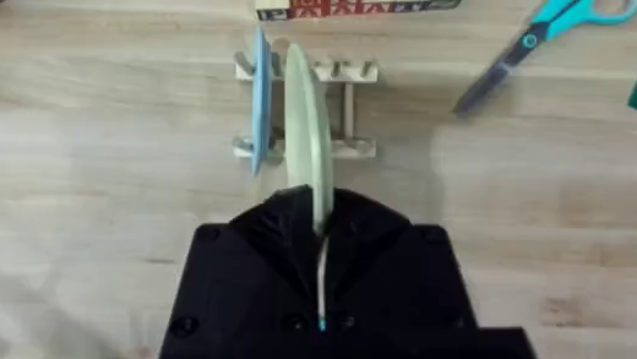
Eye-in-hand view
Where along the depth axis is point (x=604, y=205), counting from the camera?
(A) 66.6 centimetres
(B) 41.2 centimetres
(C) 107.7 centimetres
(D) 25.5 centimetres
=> (B)
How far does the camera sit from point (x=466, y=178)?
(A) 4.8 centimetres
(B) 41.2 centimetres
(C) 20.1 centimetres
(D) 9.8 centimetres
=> (B)
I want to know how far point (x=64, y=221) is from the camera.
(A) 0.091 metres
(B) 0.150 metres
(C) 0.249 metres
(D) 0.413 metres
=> (D)
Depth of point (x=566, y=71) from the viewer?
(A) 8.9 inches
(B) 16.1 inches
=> (B)
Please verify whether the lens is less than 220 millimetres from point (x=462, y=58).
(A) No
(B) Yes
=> (A)
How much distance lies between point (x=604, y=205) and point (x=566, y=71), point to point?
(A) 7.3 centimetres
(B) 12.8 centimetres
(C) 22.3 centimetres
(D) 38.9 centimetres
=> (B)
